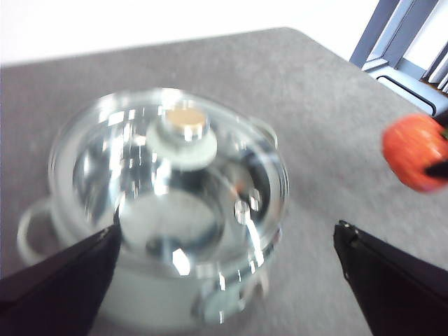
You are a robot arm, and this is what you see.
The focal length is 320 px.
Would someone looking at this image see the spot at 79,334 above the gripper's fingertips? No
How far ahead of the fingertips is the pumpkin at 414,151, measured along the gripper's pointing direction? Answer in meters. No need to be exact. 0.21 m
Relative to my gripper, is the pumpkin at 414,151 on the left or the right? Right
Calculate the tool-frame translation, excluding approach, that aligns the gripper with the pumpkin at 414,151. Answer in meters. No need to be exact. Right by 0.20 m, down by 0.03 m
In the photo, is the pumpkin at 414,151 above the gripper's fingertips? Yes
